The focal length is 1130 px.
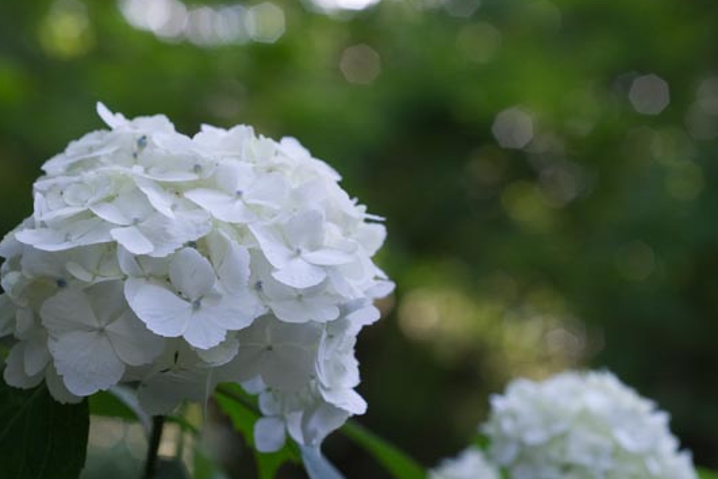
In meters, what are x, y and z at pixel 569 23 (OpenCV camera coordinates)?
(1.27, -1.30, 6.82)

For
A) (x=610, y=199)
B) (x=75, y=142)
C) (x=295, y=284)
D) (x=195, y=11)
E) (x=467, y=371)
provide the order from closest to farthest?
(x=295, y=284), (x=75, y=142), (x=195, y=11), (x=610, y=199), (x=467, y=371)

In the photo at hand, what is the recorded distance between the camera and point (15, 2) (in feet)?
16.0

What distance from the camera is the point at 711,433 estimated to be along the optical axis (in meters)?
5.67

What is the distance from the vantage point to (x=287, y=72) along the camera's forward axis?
431 cm

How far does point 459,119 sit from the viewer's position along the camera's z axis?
24.1ft

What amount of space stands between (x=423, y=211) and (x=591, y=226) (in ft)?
3.57

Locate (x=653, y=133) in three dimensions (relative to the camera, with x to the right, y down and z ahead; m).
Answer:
(1.81, -0.65, 6.96)

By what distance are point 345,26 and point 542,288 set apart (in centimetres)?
223

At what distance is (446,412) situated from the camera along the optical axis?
27.4 ft

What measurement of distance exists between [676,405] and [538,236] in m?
1.63

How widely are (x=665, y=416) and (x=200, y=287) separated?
1.59 feet

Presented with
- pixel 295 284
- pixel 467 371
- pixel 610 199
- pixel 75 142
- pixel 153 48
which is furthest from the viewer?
pixel 467 371

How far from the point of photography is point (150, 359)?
1.93 ft

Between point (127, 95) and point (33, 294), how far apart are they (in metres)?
3.77

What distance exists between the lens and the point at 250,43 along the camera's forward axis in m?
4.24

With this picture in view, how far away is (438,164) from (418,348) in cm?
179

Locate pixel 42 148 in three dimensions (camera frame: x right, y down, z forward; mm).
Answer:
(-1279, -369, 4511)

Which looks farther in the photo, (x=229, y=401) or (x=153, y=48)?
(x=153, y=48)

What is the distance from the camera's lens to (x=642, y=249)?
6113 millimetres

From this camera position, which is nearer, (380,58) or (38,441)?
(38,441)

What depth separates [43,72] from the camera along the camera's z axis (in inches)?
216

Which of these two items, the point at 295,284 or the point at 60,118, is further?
the point at 60,118
